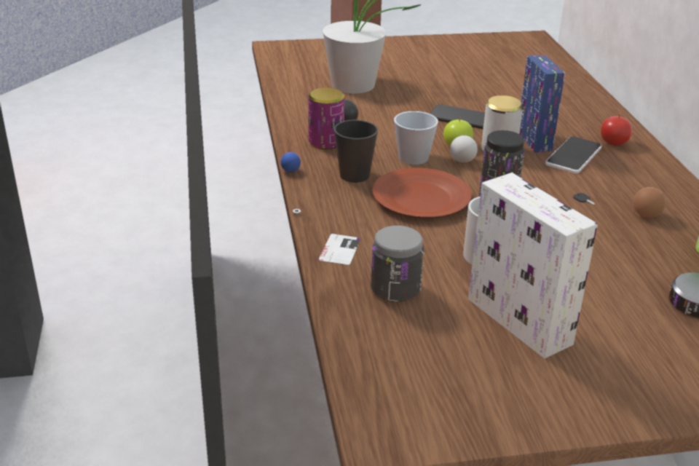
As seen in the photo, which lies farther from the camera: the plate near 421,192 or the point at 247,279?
the point at 247,279
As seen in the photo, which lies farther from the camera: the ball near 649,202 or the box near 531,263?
the ball
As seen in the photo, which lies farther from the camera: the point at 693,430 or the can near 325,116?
the can near 325,116
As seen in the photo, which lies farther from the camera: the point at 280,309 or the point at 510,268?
the point at 280,309
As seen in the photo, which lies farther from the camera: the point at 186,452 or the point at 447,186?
the point at 186,452
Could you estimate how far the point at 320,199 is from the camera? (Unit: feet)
5.5 ft
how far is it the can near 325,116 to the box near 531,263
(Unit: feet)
2.3 ft
